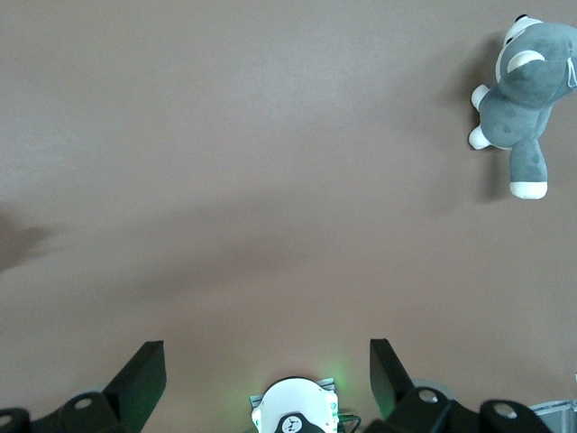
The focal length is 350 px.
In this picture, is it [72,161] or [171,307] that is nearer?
[72,161]

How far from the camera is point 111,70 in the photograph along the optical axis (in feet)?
1.88

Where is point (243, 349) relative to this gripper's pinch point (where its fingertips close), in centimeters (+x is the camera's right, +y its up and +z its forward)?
(-8.5, -21.0, 54.9)

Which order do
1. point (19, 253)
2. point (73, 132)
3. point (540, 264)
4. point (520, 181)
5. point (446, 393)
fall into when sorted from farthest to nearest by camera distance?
point (446, 393), point (540, 264), point (19, 253), point (73, 132), point (520, 181)

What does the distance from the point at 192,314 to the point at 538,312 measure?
2.350ft

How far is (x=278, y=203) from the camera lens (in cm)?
64.2

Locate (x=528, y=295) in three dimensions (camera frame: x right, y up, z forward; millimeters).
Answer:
(493, -160, 715)

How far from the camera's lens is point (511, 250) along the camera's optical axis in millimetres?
688

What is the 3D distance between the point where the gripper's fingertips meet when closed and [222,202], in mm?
494

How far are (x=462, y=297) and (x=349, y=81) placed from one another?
481 mm

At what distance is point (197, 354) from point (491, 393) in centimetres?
65.1

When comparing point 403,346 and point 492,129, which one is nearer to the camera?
point 492,129

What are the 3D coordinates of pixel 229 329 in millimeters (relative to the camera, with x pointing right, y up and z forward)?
(-123, -224, 700)

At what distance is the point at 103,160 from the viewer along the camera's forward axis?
60.7 cm

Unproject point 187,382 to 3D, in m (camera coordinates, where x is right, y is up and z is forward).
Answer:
(-0.216, -0.343, 0.724)

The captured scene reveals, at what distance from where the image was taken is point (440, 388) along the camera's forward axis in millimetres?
760

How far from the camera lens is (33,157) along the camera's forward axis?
23.59 inches

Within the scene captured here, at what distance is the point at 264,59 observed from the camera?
581 millimetres

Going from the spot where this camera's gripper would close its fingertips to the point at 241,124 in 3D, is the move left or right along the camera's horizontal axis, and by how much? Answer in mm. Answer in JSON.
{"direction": "left", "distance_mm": 75}

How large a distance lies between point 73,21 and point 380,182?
1.899 feet

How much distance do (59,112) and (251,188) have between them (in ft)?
1.14

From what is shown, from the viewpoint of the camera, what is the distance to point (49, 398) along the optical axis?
71.5cm

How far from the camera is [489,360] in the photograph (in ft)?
2.46

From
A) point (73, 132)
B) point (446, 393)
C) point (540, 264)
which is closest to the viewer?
point (73, 132)

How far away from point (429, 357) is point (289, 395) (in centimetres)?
30.6

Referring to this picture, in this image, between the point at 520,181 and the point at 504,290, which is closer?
the point at 520,181

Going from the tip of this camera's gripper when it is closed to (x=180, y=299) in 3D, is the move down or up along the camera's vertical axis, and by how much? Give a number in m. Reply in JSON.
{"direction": "down", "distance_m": 0.100}
